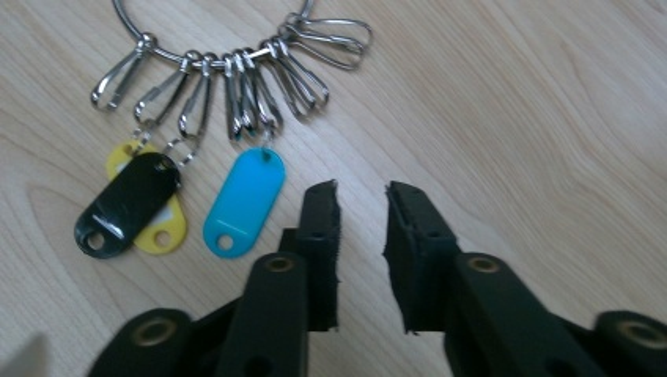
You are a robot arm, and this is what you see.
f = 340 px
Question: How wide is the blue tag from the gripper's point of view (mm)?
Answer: 22 mm

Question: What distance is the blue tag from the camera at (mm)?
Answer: 140 mm

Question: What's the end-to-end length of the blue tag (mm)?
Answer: 48 mm

